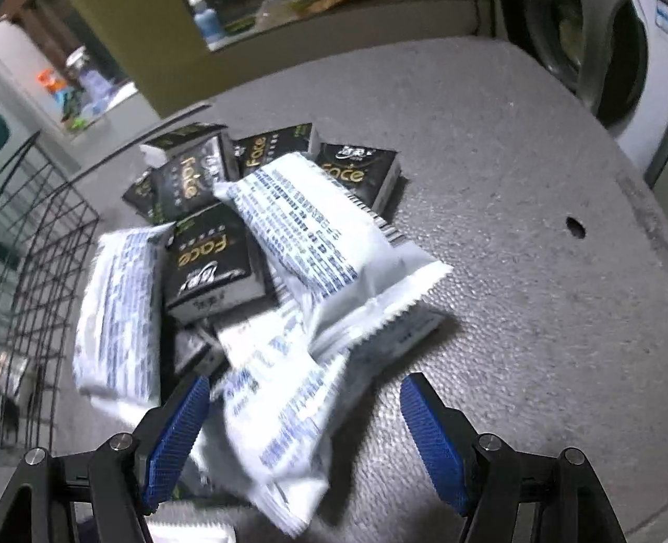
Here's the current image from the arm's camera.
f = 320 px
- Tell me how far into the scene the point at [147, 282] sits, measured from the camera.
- Around 0.138 metres
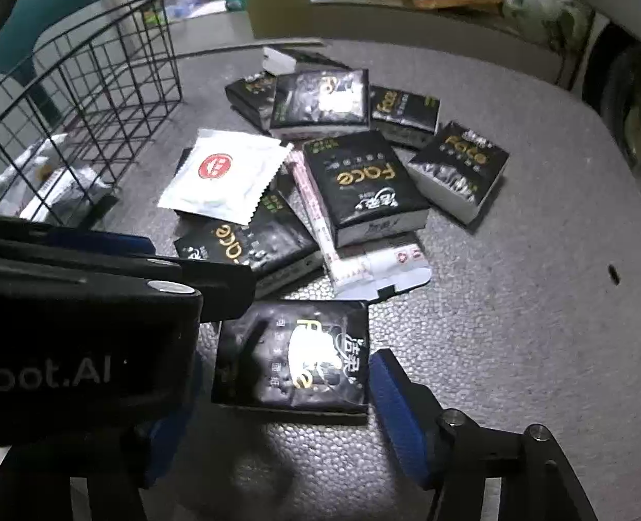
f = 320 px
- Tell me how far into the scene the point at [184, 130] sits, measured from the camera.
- Around 0.233 metres
